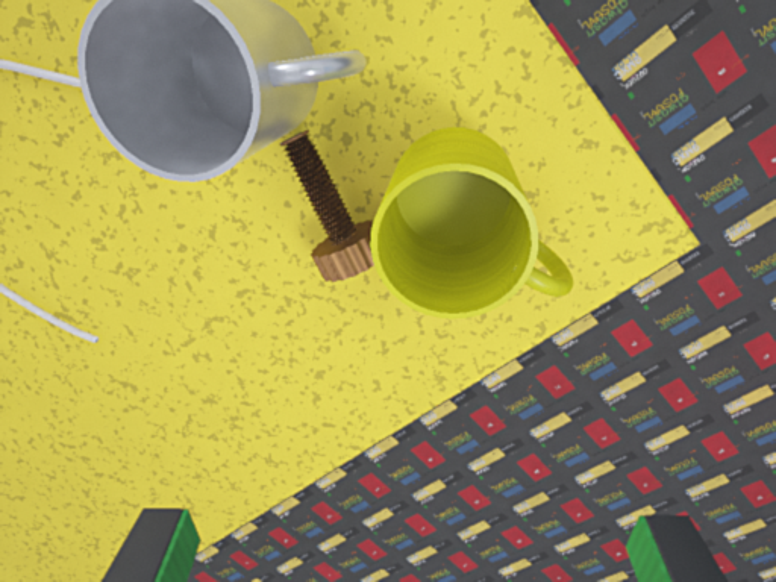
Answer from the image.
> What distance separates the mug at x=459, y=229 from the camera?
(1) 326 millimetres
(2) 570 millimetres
1
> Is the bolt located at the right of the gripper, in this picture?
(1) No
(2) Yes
1
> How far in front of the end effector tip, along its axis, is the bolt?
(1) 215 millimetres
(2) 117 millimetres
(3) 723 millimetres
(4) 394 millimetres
1
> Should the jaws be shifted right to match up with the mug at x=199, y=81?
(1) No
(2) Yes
1
